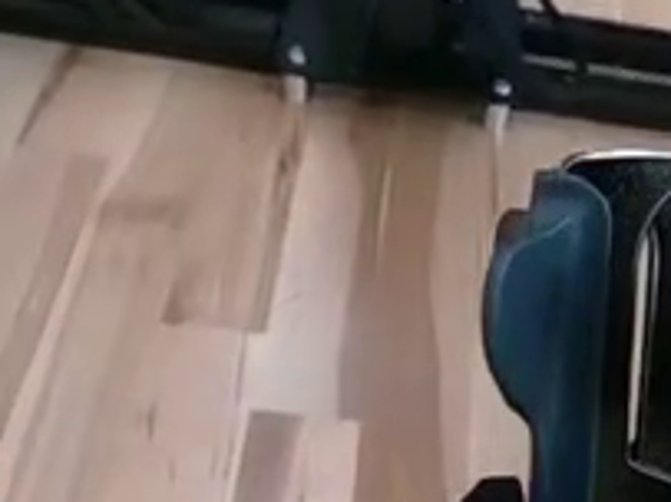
relative depth the spot at pixel 170,348 wrt the dark staple remover at 623,368 - 37 cm
distance from camera to the spot at pixel 315,189 - 54 cm
depth reading for the spot at pixel 285,173 - 54 cm
distance between the dark staple remover at 623,368 and the spot at pixel 285,173 - 46 cm
measured depth of the spot at pixel 335,130 - 57 cm
estimated 3D distance, the spot at pixel 57,28 to the spot at pixel 523,28 - 25 cm
